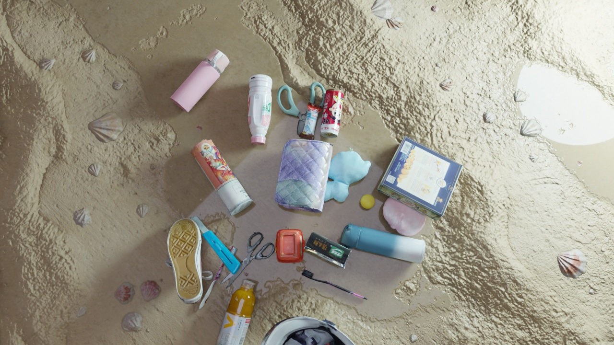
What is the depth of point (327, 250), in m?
1.121
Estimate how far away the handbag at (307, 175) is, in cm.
121.0
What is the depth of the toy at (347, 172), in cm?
122.8
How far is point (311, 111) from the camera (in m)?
1.277
